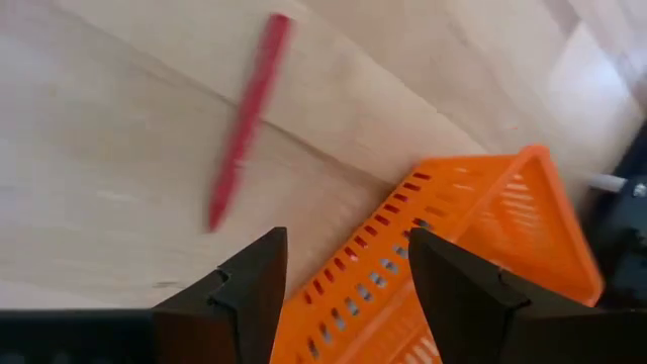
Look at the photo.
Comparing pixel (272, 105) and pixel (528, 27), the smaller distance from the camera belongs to pixel (272, 105).
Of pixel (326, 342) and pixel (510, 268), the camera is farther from pixel (510, 268).
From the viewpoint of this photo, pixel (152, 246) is 5 inches away.
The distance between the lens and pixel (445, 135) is 7 inches.
